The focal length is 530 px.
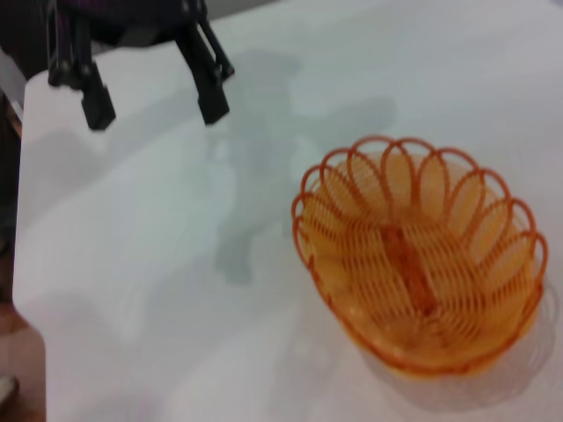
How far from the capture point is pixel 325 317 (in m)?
0.352

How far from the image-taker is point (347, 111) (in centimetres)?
52.2

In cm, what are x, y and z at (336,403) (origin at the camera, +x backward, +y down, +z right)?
(-30.9, 11.0, 2.8)

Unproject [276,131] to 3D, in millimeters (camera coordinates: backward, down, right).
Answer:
(-513, -79, -10)

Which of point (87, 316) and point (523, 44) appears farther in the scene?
point (523, 44)

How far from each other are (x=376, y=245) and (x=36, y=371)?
3.689 ft

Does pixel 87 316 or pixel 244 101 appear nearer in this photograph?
pixel 87 316

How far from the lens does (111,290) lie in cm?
39.4

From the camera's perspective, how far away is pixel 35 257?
1.411ft

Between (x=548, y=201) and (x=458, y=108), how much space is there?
0.138 m

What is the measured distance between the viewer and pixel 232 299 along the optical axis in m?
0.373

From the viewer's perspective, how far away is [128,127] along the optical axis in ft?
1.814

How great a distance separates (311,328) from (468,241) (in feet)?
0.378

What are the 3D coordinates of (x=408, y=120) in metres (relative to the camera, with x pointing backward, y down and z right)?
(-0.498, -0.087, 0.113)

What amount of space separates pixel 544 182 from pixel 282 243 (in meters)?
0.209

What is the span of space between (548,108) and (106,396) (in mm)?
430

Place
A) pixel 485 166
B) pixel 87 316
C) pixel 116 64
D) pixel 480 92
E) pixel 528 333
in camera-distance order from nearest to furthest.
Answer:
pixel 528 333 → pixel 87 316 → pixel 485 166 → pixel 480 92 → pixel 116 64

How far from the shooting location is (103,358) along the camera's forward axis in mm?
352

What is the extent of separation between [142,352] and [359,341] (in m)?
0.151

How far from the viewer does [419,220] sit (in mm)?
367

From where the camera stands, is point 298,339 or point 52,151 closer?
point 298,339

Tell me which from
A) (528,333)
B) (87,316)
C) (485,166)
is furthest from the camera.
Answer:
(485,166)

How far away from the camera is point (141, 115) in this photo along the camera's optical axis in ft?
1.856
